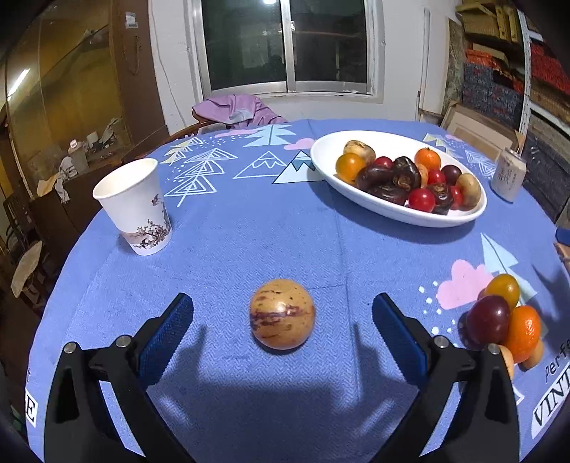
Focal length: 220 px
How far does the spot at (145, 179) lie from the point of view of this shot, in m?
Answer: 0.159 meters
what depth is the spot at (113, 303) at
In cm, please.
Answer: 15.3 centimeters
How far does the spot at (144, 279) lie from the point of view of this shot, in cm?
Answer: 17.8 centimeters
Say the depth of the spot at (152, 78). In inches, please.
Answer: 34.0 inches
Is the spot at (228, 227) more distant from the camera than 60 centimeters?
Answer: No
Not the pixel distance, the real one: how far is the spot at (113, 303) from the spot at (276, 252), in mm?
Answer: 167 millimeters
